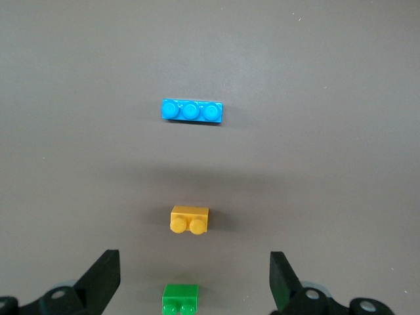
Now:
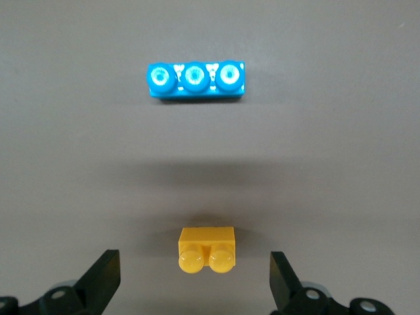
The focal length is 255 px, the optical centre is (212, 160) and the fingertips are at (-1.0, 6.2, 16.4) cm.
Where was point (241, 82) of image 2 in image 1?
[218, 116]
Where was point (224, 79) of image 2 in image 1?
[208, 113]
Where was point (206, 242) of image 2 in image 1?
[188, 215]
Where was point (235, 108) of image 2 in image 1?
[216, 129]
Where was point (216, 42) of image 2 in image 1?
[207, 86]
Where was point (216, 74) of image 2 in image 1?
[203, 110]
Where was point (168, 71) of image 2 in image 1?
[174, 105]
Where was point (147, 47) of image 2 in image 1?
[162, 85]
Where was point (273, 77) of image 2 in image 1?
[242, 112]
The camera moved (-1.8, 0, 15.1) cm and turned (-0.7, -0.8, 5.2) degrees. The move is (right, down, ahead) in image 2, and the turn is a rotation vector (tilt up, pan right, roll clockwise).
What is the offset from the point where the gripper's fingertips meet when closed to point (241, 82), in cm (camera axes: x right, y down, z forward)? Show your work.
Same point in image 1: (218, 116)
Lens distortion: small
With the camera's turn undone = (218, 116) rotated by (0.7, 0.8, -5.2) degrees = (217, 112)
Shift in y = 112 - 82 = 30 px
Pixels from centre = 112 - 160 = -48 px
Depth = (focal length * move down - pixels from centre * move ahead) / shift = (255 * 0 - (-48) * 15.1) / 30 = (0 - (-724.8)) / 30 = 724.8 / 30 = 24.2 cm
Right of the camera = (x - centre x) * depth / focal length = (241 - 212) * 24.2 / 255 = 2.8 cm
Down from the camera = (y - centre y) * depth / focal length = (82 - 160) * 24.2 / 255 = -7.4 cm
Offset = (right, down, depth) - fingertips = (2.8, -7.4, 24.2) - (-1.0, 6.2, 16.4) = (3.8, -13.6, 7.8) cm
Would closing now pinch that exact spot? no
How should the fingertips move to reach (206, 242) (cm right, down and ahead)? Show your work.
Same point in image 1: (188, 215)
Lens distortion: small
With the camera's turn undone = (188, 215) rotated by (0.7, 0.8, -5.2) degrees = (197, 213)
Shift in y = 213 - 242 = -29 px
Pixels from centre = 213 - 160 = 53 px
Depth = (focal length * move down - pixels from centre * move ahead) / shift = (255 * 0 - 53 * 15.1) / (-29) = (0 - 800.3) / (-29) = -800.3 / (-29) = 27.6 cm
Right of the camera = (x - centre x) * depth / focal length = (206 - 212) * 27.6 / 255 = -0.6 cm
Down from the camera = (y - centre y) * depth / focal length = (242 - 160) * 27.6 / 255 = 8.9 cm
Offset = (right, down, depth) - fingertips = (-0.6, 8.9, 27.6) - (-1.0, 6.2, 16.4) = (0.4, 2.7, 11.2) cm
Would closing now pinch that exact spot? no
